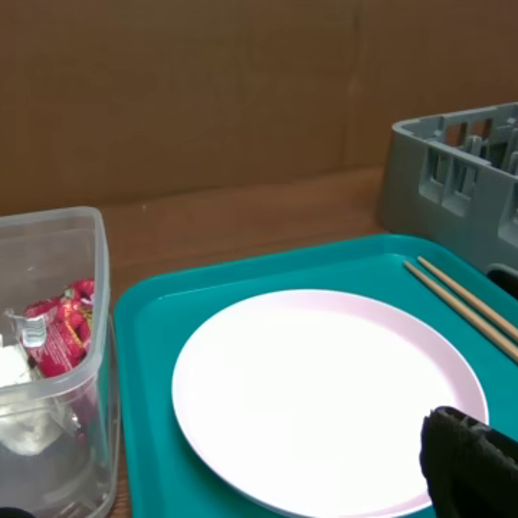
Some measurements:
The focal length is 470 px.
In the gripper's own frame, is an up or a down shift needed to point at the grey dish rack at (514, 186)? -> down
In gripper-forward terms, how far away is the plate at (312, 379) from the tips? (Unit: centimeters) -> 17.3 cm
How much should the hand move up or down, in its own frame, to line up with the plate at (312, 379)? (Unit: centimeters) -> 13.5 cm down
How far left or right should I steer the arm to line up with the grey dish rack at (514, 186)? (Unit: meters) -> 0.234 m to the right
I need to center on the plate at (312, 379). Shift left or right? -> right
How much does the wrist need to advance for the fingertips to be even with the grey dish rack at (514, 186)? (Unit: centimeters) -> 26.5 cm
